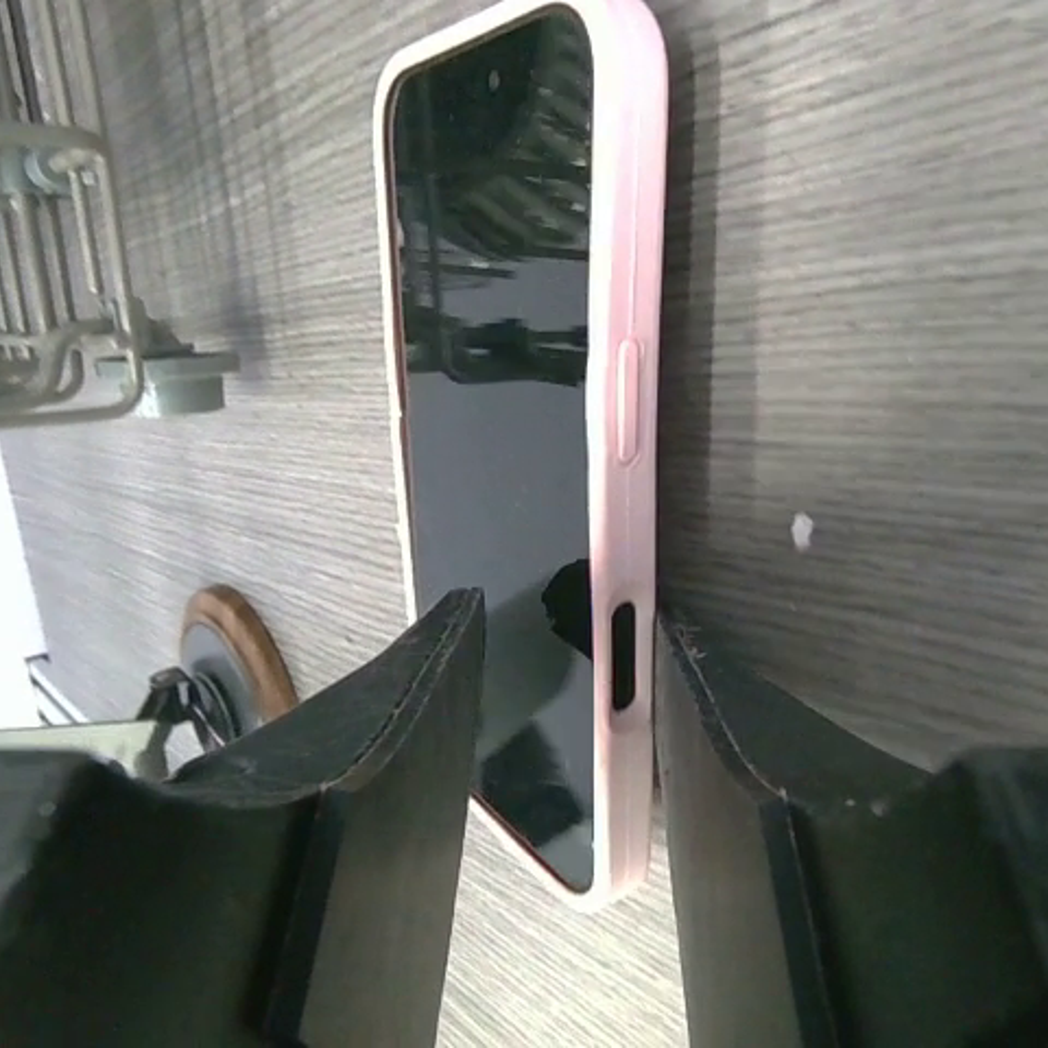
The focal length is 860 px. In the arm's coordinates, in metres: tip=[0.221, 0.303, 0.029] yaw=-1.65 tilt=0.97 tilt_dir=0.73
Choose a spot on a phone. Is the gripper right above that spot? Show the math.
Phone: pixel (520, 121)
Where the gripper would land: (563, 626)
Gap right in the image ≈ -0.006 m
Gap up in the image ≈ 0.082 m
Image right, in the arm's axes = (cos(yaw), sin(yaw)) = (cos(-1.65), sin(-1.65)) = (-0.079, -0.997)
Image up, in the arm's axes = (-sin(yaw), cos(yaw)) = (0.997, -0.079)
Move = gap right × image right + gap up × image up = -0.006 × (-0.079, -0.997) + 0.082 × (0.997, -0.079) = (0.082, 0.000) m
Target = tip + move = (0.221, 0.303) + (0.082, 0.000) = (0.303, 0.303) m
Length of the move = √(0.082² + 0.000²) = 0.082 m
Lined up (within 0.02 m)? 0.082 ≥ 0.02, so no
